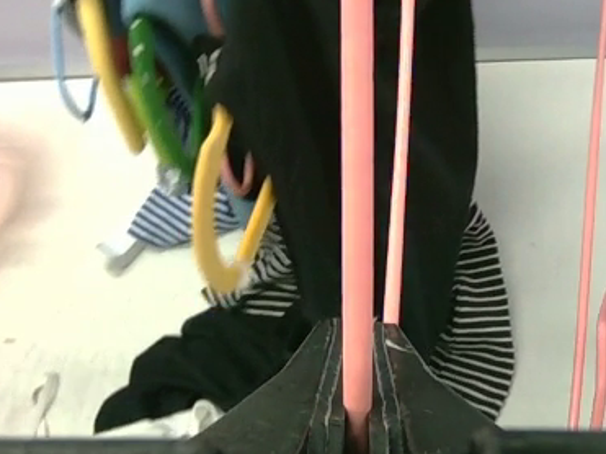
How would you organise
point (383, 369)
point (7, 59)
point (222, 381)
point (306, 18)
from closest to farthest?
point (383, 369) → point (306, 18) → point (222, 381) → point (7, 59)

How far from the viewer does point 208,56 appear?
30.5cm

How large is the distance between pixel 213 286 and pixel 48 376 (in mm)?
441

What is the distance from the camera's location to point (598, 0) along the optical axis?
68.7cm

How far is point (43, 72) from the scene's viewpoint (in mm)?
875

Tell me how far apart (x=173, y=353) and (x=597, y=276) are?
15.62 inches

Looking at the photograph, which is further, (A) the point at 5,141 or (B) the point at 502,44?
(A) the point at 5,141

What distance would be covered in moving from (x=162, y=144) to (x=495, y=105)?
511mm

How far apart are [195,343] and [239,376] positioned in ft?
0.200

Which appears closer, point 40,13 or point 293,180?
point 293,180

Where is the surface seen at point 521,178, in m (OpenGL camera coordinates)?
(0.228, 0.050, -0.653)

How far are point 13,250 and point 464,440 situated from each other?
29.32 inches

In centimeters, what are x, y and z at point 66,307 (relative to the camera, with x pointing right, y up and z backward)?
(-24.4, -8.4, -68.6)

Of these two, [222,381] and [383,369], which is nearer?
[383,369]

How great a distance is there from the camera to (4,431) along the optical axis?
0.631m

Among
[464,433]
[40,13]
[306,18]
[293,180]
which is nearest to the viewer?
[464,433]

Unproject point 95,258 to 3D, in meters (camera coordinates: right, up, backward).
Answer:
(-0.221, -0.034, -0.710)

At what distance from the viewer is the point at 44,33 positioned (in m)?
0.837

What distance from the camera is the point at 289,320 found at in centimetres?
58.3

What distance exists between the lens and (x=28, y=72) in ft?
2.883

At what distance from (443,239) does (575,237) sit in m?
0.226

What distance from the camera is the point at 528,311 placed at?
58.1cm

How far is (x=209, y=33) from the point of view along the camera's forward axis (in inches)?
12.23
